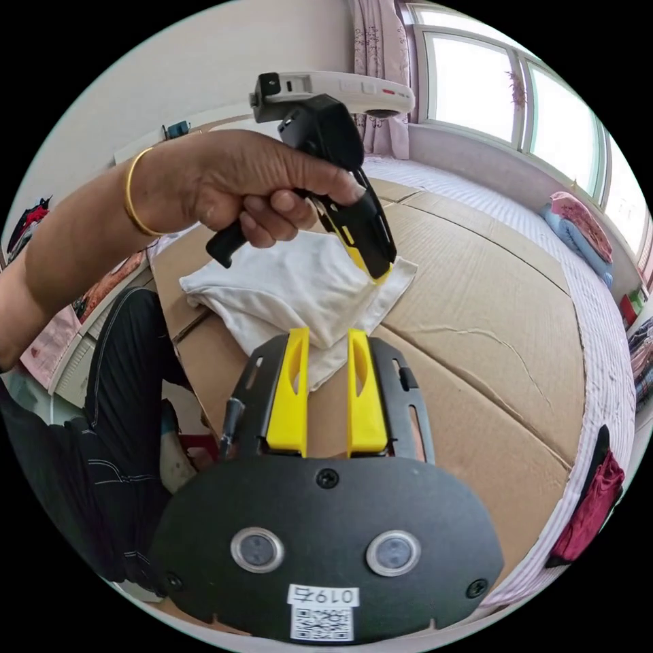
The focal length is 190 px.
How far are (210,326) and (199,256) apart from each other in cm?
33.6

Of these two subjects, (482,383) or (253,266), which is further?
(253,266)

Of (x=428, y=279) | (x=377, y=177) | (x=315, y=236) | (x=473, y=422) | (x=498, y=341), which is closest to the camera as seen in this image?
(x=473, y=422)

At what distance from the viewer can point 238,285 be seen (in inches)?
14.48

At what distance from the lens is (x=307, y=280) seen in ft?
1.183

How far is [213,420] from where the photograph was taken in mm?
245

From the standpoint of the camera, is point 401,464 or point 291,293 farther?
point 291,293

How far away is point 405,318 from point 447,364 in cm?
10.4

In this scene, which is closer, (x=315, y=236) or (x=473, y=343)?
(x=473, y=343)

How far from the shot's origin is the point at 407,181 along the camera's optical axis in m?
0.966

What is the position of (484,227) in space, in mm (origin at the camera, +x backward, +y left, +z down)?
(-542, -628, -413)

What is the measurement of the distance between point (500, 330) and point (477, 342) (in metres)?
0.078

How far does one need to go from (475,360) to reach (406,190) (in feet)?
3.097

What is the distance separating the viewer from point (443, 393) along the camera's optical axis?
0.235 m

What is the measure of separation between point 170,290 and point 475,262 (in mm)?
872

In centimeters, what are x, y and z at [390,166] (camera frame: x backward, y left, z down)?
(-125.6, -55.0, -143.4)

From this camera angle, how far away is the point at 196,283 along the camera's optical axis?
37.1 cm

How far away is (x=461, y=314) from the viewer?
31.2 centimetres

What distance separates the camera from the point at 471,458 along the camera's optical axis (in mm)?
175

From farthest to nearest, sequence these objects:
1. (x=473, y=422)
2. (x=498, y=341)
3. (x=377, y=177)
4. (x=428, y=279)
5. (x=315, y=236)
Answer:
(x=377, y=177), (x=315, y=236), (x=428, y=279), (x=498, y=341), (x=473, y=422)

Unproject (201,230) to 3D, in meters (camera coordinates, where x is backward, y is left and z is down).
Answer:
(-0.659, 0.551, -0.441)

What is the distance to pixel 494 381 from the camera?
0.753ft

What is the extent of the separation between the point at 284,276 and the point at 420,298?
0.272 m
